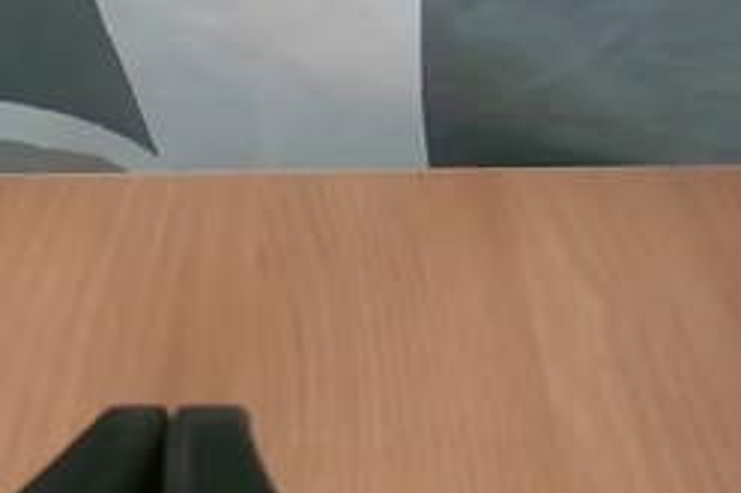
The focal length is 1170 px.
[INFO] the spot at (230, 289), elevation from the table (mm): 0
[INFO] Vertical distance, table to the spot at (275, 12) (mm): 55
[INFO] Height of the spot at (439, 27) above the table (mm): 51
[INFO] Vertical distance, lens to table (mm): 222
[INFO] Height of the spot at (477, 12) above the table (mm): 56
